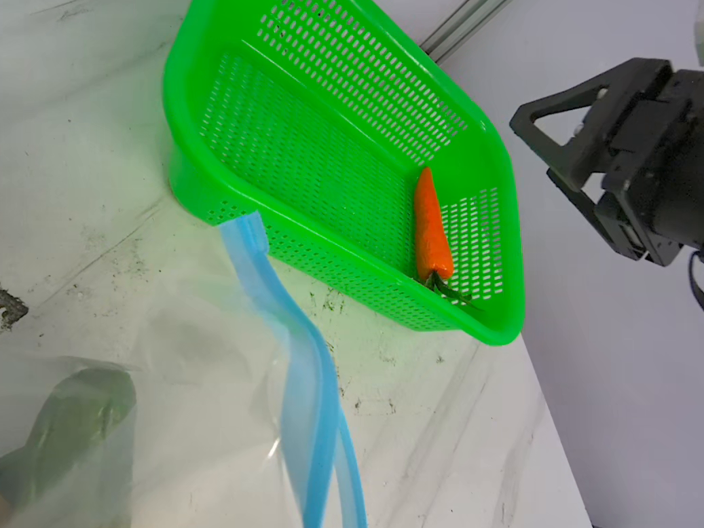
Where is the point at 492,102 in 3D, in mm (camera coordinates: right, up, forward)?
(204, 220, 723)

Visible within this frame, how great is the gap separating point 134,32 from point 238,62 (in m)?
0.10

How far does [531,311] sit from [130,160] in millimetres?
590

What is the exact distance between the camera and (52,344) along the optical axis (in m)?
0.27

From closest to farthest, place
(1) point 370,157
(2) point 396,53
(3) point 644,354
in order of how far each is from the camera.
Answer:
(2) point 396,53 < (1) point 370,157 < (3) point 644,354

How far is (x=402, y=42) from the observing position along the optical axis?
18.72 inches

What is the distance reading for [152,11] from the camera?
405mm

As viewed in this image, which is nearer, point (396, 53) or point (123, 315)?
point (123, 315)

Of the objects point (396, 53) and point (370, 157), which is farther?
point (370, 157)

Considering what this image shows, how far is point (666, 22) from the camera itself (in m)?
0.58

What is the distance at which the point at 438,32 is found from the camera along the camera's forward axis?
0.75m

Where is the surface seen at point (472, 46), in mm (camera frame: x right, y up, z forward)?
(177, 301, 736)

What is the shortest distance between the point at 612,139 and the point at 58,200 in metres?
0.34

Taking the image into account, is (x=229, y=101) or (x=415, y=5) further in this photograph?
(x=415, y=5)

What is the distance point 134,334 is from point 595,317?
1.965ft

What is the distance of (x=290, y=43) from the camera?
0.47 meters

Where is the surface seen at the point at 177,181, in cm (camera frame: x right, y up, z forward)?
(-13.0, 5.6, 33.7)

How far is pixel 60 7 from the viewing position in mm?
348

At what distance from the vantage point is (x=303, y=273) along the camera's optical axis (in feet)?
1.37

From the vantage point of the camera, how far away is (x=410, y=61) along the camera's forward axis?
48.8 centimetres

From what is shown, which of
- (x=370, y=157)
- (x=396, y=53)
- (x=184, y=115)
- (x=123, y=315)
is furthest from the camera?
(x=370, y=157)

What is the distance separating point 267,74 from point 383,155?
0.16 m

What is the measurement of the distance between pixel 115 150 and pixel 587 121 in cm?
31.4
